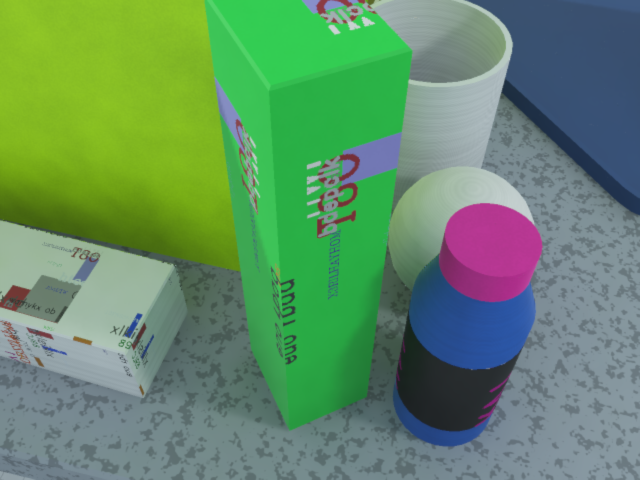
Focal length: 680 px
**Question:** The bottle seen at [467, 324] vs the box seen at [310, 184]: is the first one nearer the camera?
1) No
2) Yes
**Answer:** 1

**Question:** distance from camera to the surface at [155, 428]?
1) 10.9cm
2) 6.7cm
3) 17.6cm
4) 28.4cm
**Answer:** 4

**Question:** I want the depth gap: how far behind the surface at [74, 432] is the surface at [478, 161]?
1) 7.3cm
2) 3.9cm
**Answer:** 1

